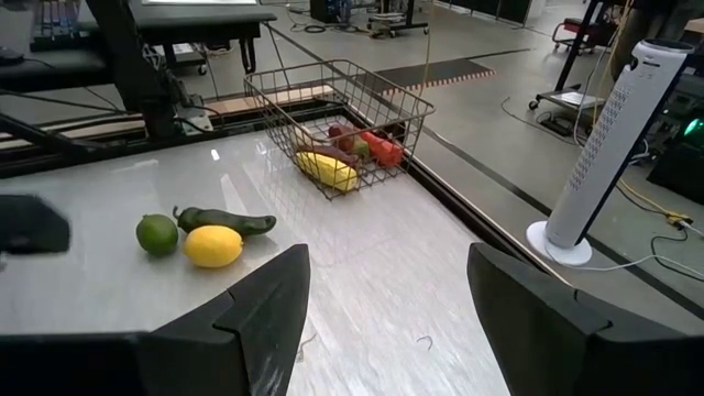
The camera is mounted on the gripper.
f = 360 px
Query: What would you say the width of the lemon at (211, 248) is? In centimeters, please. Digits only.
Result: 7.0
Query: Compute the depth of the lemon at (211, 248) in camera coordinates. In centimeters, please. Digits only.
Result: 42.3
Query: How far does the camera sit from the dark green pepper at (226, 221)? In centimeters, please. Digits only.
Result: 46.7
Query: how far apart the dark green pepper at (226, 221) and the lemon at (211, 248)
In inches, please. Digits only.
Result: 2.1
